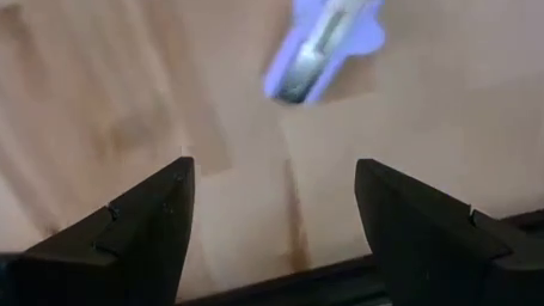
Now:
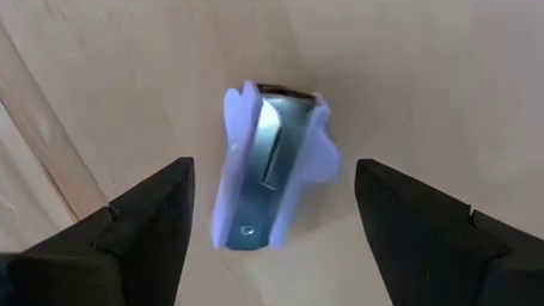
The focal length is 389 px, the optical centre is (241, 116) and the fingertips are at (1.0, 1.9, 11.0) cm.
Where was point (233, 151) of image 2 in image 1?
[297, 24]
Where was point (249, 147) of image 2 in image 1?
[313, 21]
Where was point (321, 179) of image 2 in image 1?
[363, 54]
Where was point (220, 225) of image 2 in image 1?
[273, 80]
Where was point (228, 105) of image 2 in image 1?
out of view
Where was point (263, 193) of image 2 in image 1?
[313, 60]
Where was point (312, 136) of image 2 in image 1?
[363, 20]
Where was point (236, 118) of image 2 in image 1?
out of view
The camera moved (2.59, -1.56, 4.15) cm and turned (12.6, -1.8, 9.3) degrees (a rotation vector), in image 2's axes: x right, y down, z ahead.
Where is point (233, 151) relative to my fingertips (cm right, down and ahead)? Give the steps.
Match in image 1: (297, 24)
Lens distortion: small
With the camera's turn undone = (297, 24) rotated by (-12.6, 1.8, -9.3) degrees = (299, 102)
Parallax in x = 299 - 233 = 66 px
Pixels from centre = 299 - 241 = 58 px
Depth = (focal length * move right - pixels from centre * move ahead) / parallax = (389 * 2.59 - 58 * 4.15) / 66 = (1007.51 - 240.7) / 66 = 766.81 / 66 = 11.6 cm
Right of the camera = (x - centre x) * depth / focal length = (233 - 241) * 11.6 / 389 = -0.2 cm
Down from the camera = (y - centre y) * depth / focal length = (151 - 116) * 11.6 / 389 = 1.0 cm
From the fingertips = (right, down, depth) - fingertips = (-0.2, 1.0, 11.6) - (1.0, 1.9, 11.0) = (-1.2, -0.9, 0.6) cm
Between the fingers? maybe
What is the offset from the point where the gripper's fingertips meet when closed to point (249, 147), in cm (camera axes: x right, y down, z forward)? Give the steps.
Match in image 1: (313, 21)
Lens distortion: small
With the camera's turn undone = (313, 21) rotated by (-12.6, 1.8, -9.3) degrees = (314, 97)
Parallax in x = 314 - 249 = 65 px
Pixels from centre = 314 - 241 = 73 px
Depth = (focal length * move right - pixels from centre * move ahead) / parallax = (389 * 2.59 - 73 * 4.15) / 65 = (1007.51 - 302.95) / 65 = 704.56 / 65 = 10.8 cm
Right of the camera = (x - centre x) * depth / focal length = (249 - 241) * 10.8 / 389 = 0.2 cm
Down from the camera = (y - centre y) * depth / focal length = (147 - 116) * 10.8 / 389 = 0.9 cm
From the fingertips = (right, down, depth) - fingertips = (0.2, 0.9, 10.8) - (1.0, 1.9, 11.0) = (-0.8, -1.0, -0.2) cm
Between the fingers? yes
